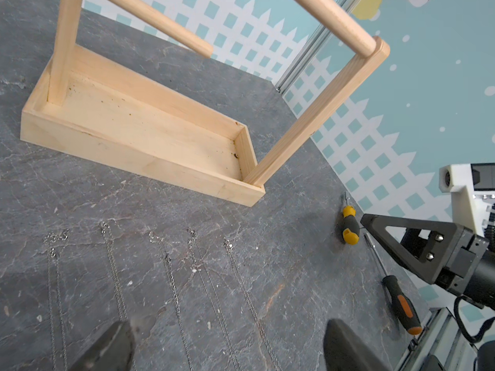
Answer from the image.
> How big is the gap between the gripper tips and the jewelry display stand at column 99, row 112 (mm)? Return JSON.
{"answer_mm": 335}
